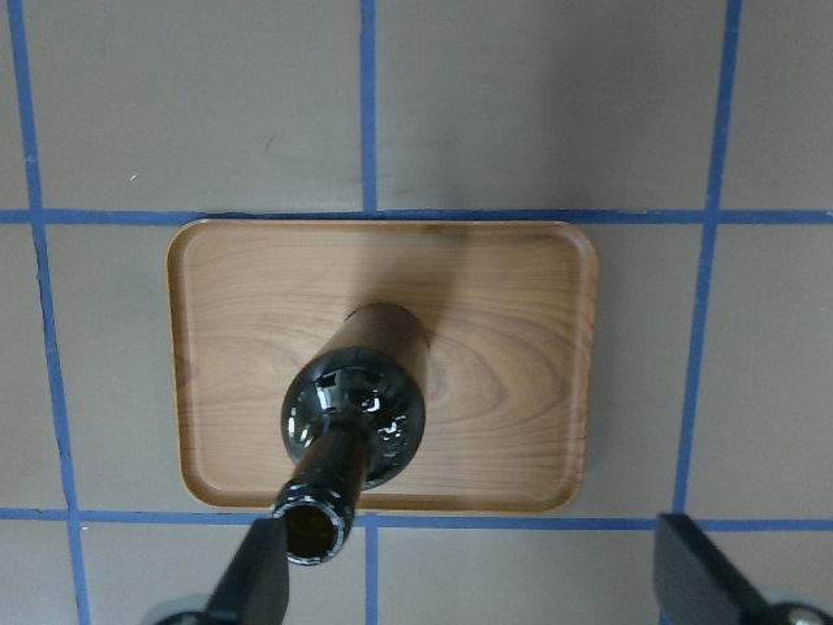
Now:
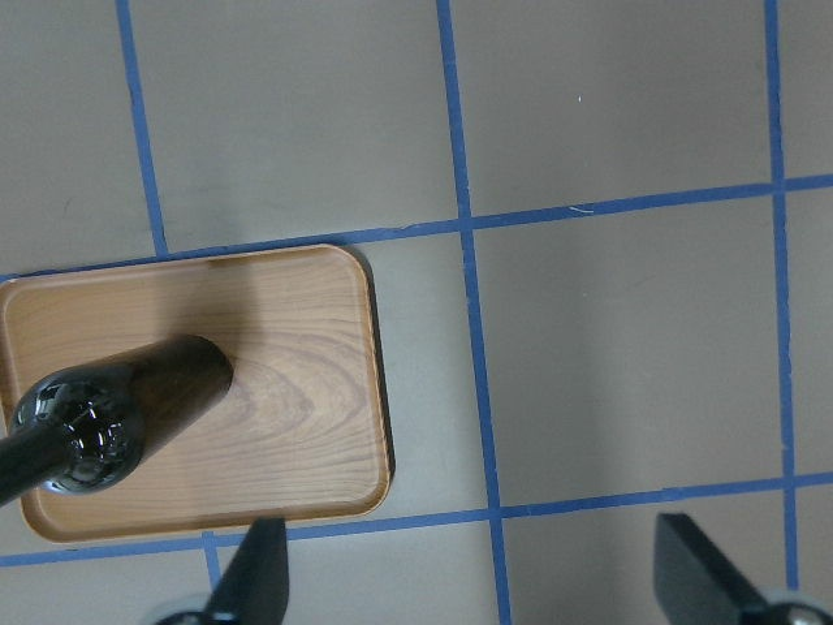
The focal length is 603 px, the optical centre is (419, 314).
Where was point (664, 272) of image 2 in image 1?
out of view
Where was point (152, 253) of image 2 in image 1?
[359, 207]
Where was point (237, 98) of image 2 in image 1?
[484, 43]
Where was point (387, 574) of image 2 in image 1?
[553, 572]
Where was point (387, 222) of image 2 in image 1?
[625, 205]
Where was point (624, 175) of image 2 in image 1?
out of view
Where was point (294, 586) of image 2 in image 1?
[455, 574]
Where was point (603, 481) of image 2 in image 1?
[796, 503]
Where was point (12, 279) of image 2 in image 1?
[202, 219]
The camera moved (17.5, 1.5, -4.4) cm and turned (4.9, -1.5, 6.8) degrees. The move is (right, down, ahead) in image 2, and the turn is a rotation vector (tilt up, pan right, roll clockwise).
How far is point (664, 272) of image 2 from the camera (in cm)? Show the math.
Same point in image 1: out of view, so can't triangulate
Estimated depth ≈ 47.4 cm
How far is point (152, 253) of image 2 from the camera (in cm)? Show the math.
Same point in image 1: (359, 207)
Lens distortion: small
Without the rotation = (359, 207) rotated by (-4.9, 1.5, -6.8) degrees = (366, 266)
Disparity in x = 366 - 152 = 214 px
Pixels from centre = 366 - 419 = -53 px
Depth = (focal length × move right - pixels from centre × move ahead) / disparity = (603 × 17.5 - (-53) × (-4.4)) / 214 = (10552.5 - 233.2) / 214 = 10319.3 / 214 = 48.2 cm
